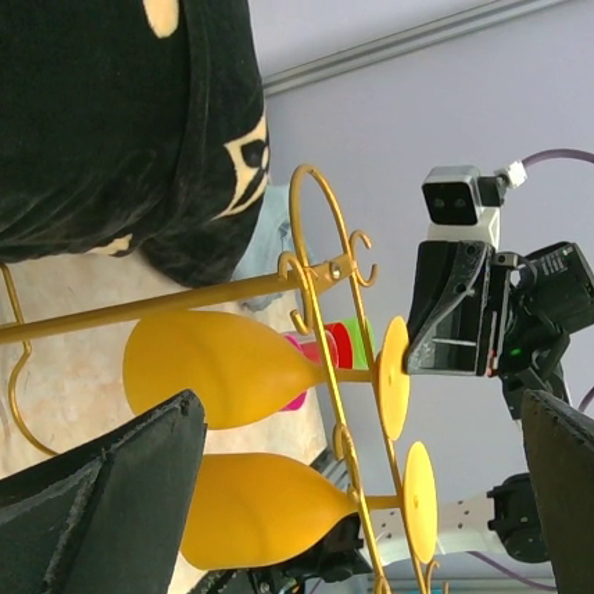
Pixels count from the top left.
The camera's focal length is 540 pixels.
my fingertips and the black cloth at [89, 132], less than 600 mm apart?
Yes.
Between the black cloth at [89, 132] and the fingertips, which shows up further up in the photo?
The black cloth at [89, 132].
